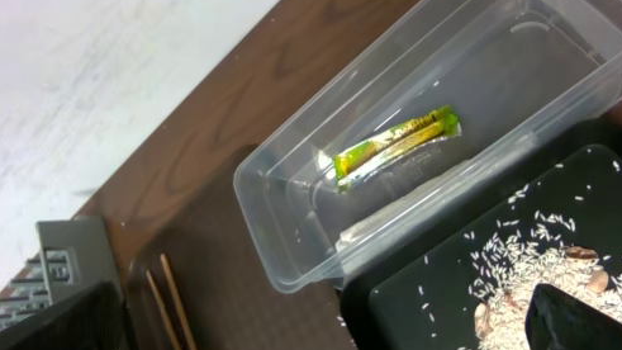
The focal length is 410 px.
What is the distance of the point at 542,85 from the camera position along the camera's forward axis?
1.122 feet

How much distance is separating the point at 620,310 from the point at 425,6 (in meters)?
0.266

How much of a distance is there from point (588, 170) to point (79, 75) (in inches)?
22.07

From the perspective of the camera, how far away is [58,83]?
0.514m

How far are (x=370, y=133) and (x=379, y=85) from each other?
0.059 m

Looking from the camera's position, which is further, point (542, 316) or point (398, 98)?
point (398, 98)

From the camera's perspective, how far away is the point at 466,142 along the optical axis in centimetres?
36.9

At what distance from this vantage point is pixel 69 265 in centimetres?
59.7

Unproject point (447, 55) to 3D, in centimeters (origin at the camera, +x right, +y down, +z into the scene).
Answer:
(12.7, -11.1, 37.6)

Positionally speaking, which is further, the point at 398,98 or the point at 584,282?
the point at 398,98

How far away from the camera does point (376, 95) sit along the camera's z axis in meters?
0.388

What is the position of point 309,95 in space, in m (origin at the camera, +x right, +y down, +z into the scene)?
(-0.001, -0.094, 0.488)

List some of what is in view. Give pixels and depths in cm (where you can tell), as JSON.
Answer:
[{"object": "clear tub", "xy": [298, 221]}, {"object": "wrapper", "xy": [395, 149], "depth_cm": 38.5}]

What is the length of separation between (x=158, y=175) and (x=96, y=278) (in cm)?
17.4

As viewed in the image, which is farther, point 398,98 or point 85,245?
point 85,245

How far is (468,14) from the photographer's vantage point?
339mm

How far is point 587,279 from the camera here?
0.998ft

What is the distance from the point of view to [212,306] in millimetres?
516
